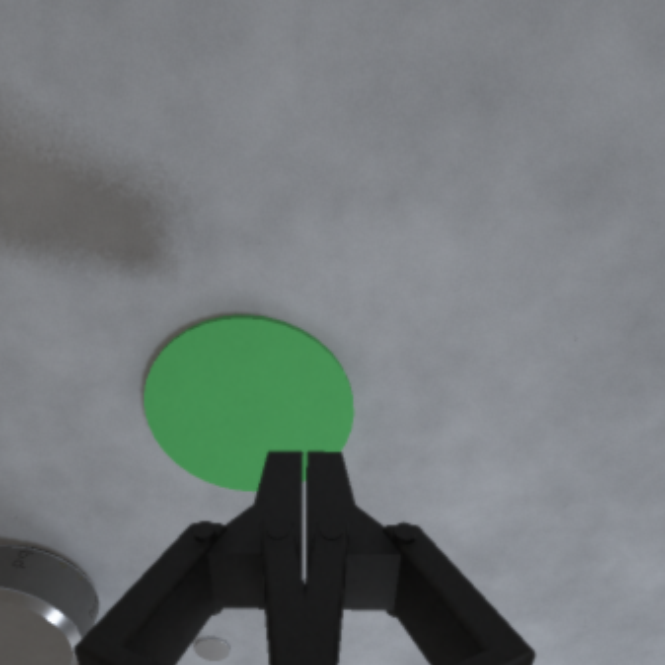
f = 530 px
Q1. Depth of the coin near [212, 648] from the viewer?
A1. 33.0 cm

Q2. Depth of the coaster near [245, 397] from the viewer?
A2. 24.2 cm

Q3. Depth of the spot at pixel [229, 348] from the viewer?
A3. 23.1 cm

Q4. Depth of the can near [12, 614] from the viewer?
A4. 26.2 cm

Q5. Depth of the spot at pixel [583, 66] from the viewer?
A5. 19.1 cm

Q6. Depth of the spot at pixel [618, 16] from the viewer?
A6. 18.5 cm

